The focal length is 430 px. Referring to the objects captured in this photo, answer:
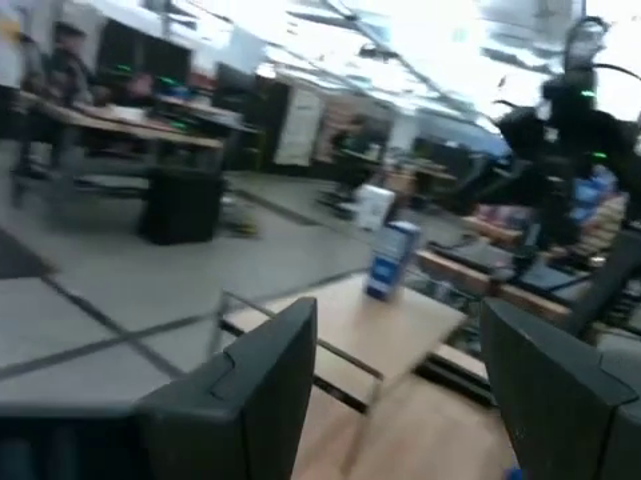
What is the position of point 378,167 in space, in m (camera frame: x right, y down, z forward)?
(0.719, -0.887, 5.256)

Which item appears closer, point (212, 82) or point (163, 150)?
point (163, 150)

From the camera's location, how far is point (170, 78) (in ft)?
13.426

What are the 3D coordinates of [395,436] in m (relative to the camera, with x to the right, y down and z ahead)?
(0.110, 0.285, 0.613)

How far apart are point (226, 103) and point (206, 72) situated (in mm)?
367

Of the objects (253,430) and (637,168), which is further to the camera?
(637,168)

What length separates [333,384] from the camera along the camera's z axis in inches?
17.02

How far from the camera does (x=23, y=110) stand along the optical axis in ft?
11.720

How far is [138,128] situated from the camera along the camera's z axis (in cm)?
351.7

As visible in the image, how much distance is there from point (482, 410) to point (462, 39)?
191.91 inches

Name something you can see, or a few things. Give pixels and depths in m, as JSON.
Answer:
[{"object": "table", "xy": [395, 323], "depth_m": 0.628}]

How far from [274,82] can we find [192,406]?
5.194 meters

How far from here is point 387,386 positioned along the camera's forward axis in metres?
0.457

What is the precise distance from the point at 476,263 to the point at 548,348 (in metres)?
2.001

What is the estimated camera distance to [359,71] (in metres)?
5.132

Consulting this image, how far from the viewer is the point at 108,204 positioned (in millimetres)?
4076

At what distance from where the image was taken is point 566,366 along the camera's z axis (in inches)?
2.58

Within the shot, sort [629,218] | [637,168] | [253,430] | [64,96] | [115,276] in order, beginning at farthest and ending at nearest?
[64,96]
[115,276]
[629,218]
[637,168]
[253,430]
